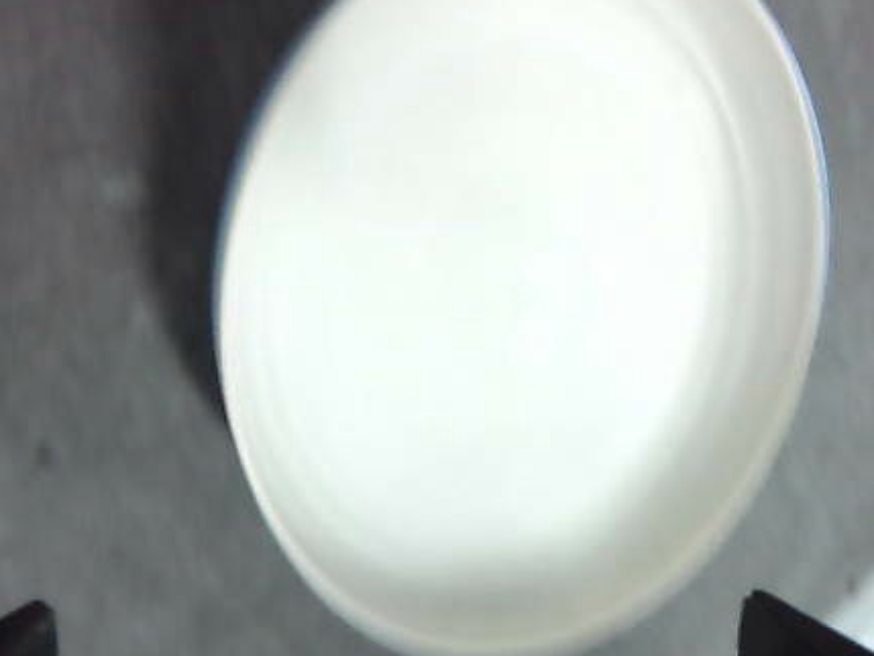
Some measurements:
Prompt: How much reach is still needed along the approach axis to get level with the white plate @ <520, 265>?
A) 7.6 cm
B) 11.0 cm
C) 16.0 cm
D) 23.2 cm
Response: C)

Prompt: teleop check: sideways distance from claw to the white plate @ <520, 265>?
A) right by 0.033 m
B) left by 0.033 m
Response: A)

